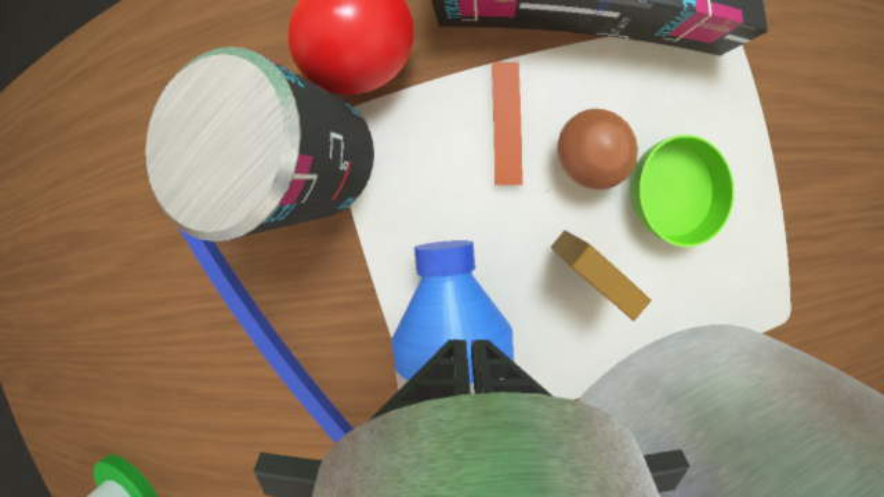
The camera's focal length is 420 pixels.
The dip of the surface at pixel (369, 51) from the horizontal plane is 50°.
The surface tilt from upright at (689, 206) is 90°.
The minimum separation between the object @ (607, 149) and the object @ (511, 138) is 2.0 centimeters.
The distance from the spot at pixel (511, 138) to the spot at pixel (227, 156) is 14.8 centimeters.
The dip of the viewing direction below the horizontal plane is 80°.
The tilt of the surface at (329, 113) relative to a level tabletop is 90°.
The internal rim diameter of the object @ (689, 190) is 5.9 centimeters.
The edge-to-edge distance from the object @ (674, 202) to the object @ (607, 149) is 0.5 centimeters.
